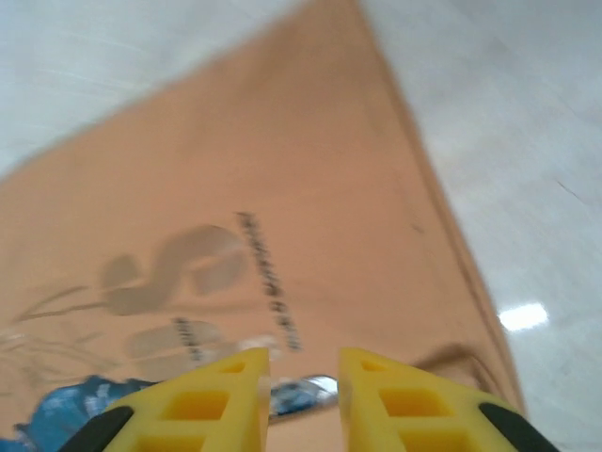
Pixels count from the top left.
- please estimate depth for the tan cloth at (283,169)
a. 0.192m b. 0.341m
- a
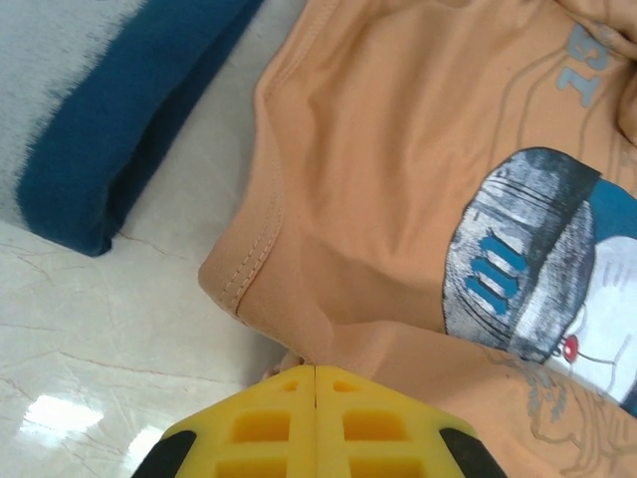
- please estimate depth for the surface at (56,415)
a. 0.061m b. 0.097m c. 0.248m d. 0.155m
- d
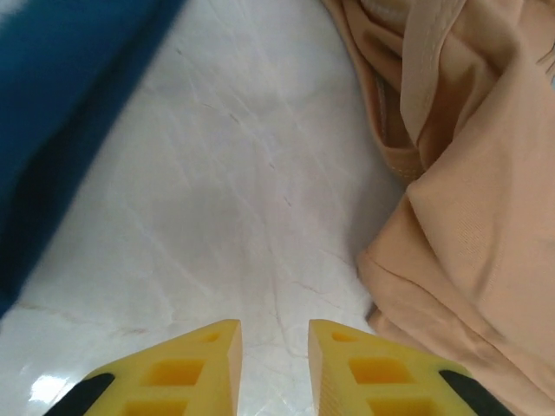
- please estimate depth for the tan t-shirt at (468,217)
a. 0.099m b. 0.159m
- a
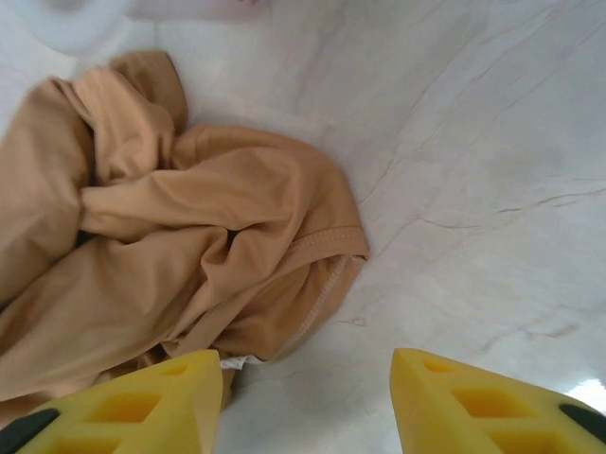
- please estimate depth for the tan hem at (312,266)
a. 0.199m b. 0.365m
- a
